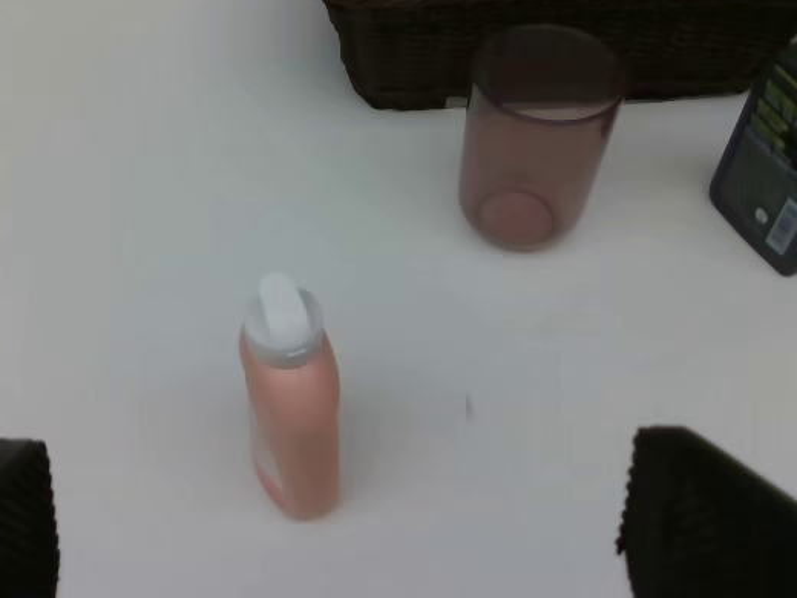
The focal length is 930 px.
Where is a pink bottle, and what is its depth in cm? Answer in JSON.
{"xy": [284, 345], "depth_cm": 31.1}
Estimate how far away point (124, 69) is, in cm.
56.9
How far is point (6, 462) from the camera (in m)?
0.109
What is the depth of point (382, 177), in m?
0.509
